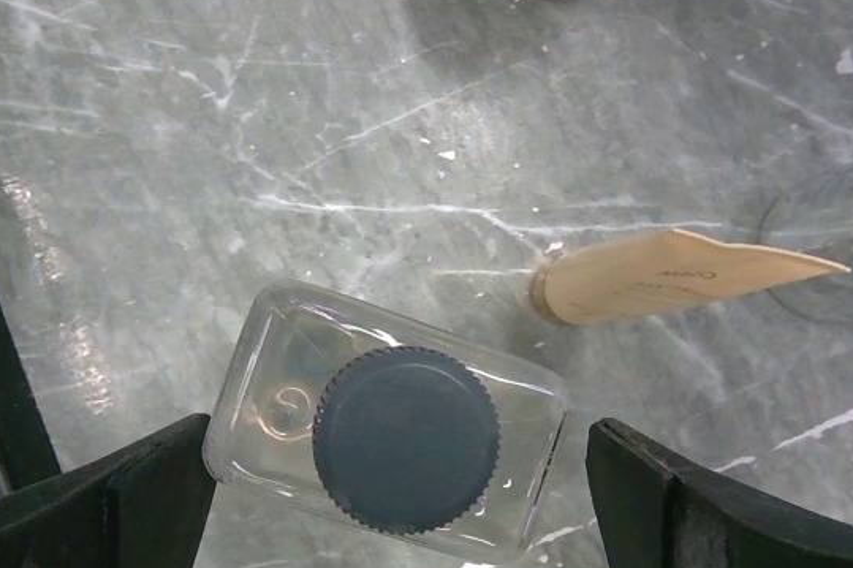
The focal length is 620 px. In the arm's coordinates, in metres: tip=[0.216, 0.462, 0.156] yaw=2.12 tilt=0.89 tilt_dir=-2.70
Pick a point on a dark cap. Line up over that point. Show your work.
Dark cap: at (405, 427)
Spot straight below the gripper: (413, 423)
Gap right in the picture ≈ -0.005 m
Gap up in the picture ≈ 0.003 m
Picture right, in the arm's axes = (cos(yaw), sin(yaw)) = (cos(2.12), sin(2.12)) = (-0.522, 0.853)
Picture up, in the arm's axes = (-sin(yaw), cos(yaw)) = (-0.853, -0.522)
Move = gap right × picture right + gap up × picture up = -0.005 × (-0.522, 0.853) + 0.003 × (-0.853, -0.522) = (0.000, -0.006) m
Target = tip + move = (0.216, 0.462) + (0.000, -0.006) = (0.216, 0.456) m
Length of the move = √(0.000² + (-0.006)²) = 0.006 m
Lined up to begin with (within 0.02 m)? 0.006 < 0.02, so yes
